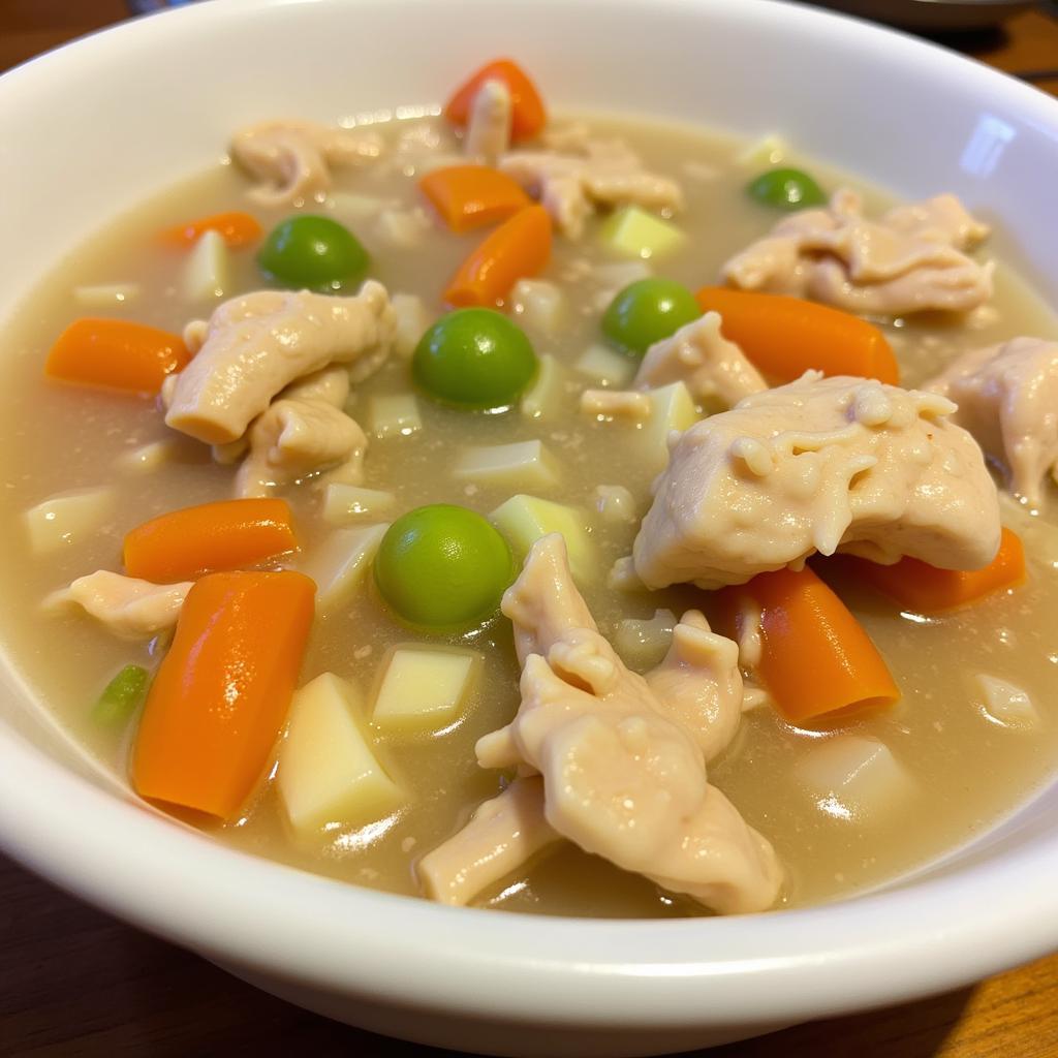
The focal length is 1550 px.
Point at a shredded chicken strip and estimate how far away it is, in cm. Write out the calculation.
Location: (871, 257)
Endpoints: (732, 259), (992, 266)
Size in pixels = √((992 - 732)² + (266 - 259)²) = 260 px
Real size ≈ 2.7 cm
Distance = focal length · real size / size in pixels = 1550 · 2.7 / 260 = 16.1 cm
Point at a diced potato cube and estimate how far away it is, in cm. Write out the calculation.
Location: (332, 760)
Endpoints: (312, 680), (346, 825)
Size in pixels = √((346 - 312)² + (825 - 680)²) = 149 px
Real size ≈ 1.1 cm
Distance = focal length · real size / size in pixels = 1550 · 1.1 / 149 = 11.4 cm
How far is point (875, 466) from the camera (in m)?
0.119
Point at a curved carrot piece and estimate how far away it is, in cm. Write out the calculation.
Location: (223, 691)
Endpoints: (175, 803), (272, 574)
Size in pixels = √((272 - 175)² + (803 - 574)²) = 249 px
Real size ≈ 1.8 cm
Distance = focal length · real size / size in pixels = 1550 · 1.8 / 249 = 11.2 cm
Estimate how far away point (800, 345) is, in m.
0.151
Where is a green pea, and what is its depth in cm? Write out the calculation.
Location: (443, 567)
Endpoints: (375, 564), (514, 570)
Size in pixels = √((514 - 375)² + (570 - 564)²) = 139 px
Real size ≈ 1.1 cm
Distance = focal length · real size / size in pixels = 1550 · 1.1 / 139 = 12.3 cm
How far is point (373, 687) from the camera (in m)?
0.119
